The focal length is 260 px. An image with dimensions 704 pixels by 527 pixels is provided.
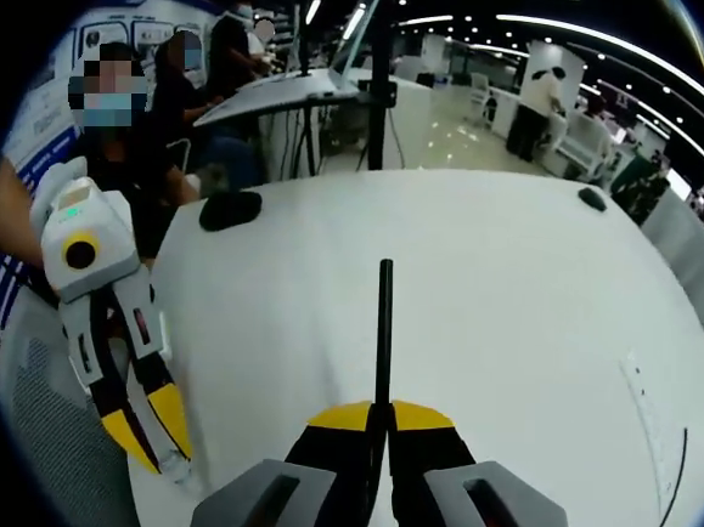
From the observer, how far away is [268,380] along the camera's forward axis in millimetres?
194

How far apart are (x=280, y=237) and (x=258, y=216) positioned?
0.063 metres

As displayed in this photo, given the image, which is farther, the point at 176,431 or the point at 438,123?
the point at 438,123

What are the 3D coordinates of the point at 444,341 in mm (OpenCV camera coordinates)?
(85, 72, 219)

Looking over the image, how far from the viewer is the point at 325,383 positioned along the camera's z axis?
7.67 inches

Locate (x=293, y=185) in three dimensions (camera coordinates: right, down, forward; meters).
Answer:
(-0.097, -0.130, 0.405)

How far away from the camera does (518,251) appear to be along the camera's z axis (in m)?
0.305

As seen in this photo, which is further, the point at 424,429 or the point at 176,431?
the point at 176,431

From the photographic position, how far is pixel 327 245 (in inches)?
12.01

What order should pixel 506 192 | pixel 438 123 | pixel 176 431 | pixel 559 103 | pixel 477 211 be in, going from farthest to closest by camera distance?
pixel 438 123 > pixel 559 103 > pixel 506 192 > pixel 477 211 > pixel 176 431

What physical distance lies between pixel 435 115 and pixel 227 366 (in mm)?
4423

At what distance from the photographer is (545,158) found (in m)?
2.412

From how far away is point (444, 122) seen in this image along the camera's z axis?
11.040 feet

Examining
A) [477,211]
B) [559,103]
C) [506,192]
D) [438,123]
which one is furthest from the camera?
[438,123]

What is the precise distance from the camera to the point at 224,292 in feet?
0.845

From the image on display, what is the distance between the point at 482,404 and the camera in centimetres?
17.4

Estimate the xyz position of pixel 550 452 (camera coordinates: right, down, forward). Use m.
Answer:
(0.174, 0.168, 0.130)

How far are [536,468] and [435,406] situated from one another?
120 millimetres

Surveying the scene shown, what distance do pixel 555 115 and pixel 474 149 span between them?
48.32 inches

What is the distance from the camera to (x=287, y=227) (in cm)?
33.0

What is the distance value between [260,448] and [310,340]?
10.7 centimetres

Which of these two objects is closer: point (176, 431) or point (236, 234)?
point (176, 431)

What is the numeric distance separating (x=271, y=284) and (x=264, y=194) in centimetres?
19.0
